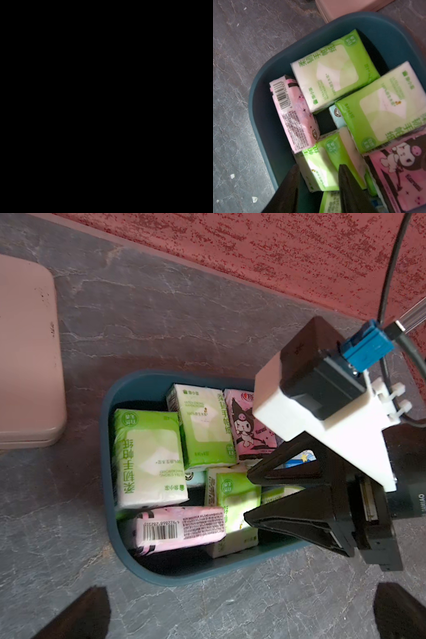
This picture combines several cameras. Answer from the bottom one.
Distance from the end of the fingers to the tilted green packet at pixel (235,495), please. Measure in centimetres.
15.8cm
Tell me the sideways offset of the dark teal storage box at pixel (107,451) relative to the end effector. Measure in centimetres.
left 9.6cm
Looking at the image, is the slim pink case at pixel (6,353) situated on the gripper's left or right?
left
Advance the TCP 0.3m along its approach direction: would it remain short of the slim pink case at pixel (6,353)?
no
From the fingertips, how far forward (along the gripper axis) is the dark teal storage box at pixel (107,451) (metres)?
0.113m
